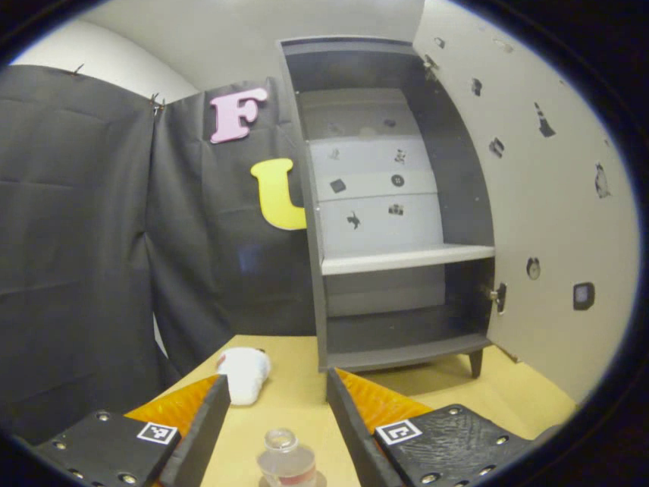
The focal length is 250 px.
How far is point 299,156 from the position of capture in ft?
1.286

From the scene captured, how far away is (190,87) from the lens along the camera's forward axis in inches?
73.61

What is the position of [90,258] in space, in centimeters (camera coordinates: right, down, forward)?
(-81.8, 5.2, 55.8)

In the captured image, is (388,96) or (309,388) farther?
(388,96)

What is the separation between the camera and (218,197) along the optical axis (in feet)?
2.901

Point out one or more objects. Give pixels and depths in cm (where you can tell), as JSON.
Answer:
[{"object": "grey cabinet", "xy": [392, 205], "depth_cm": 69.1}, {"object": "white fluffy ball", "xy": [243, 372], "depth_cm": 43.2}, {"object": "clear bottle", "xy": [286, 472]}]

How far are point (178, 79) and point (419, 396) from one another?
10.322 ft

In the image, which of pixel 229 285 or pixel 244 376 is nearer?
pixel 244 376

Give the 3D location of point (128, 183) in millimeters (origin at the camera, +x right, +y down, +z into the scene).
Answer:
(-844, -319, 781)

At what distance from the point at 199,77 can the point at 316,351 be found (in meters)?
3.132

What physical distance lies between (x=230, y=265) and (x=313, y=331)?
0.431 m

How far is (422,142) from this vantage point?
685mm

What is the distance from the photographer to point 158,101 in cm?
97.2

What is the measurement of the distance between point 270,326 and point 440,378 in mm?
658

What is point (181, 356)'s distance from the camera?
0.884m

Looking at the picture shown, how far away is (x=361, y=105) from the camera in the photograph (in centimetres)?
69.6

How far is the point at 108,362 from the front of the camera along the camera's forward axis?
0.506 m

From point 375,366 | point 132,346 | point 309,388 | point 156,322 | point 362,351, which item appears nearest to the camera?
point 375,366
